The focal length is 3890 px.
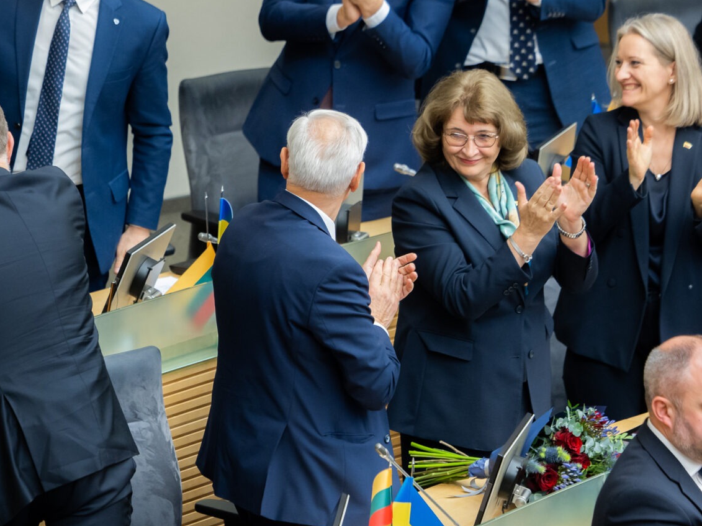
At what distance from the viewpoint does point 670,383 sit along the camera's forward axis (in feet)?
26.2

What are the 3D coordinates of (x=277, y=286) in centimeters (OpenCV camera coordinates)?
(-17, 5, 893)

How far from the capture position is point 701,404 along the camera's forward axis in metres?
7.93

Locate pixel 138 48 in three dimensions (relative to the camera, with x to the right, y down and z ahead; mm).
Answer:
(-647, -654, 11860)

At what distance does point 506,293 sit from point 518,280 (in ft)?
0.73

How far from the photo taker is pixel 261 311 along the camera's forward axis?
9.01m

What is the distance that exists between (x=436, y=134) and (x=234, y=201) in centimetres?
522

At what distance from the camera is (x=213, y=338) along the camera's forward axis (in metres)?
11.4

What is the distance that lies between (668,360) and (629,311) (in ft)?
10.1

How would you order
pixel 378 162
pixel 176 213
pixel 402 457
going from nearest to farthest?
pixel 402 457 < pixel 378 162 < pixel 176 213

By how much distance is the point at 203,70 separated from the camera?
63.1 ft

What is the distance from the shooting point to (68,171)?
11920 millimetres

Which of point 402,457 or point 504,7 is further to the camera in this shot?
point 504,7

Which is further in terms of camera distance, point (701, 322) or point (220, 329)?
point (701, 322)

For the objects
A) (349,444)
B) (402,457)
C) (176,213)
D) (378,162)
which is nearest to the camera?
(349,444)

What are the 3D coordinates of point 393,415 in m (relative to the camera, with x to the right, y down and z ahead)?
(0.11, 0.41, 10.51)

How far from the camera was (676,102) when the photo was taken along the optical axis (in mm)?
10924

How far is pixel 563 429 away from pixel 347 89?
3.71m

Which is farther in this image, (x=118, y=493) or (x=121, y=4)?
(x=121, y=4)

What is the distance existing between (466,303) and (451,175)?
1.33ft

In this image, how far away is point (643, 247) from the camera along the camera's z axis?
36.2 ft

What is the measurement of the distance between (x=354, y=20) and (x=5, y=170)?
394 centimetres

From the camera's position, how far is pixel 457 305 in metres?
9.99
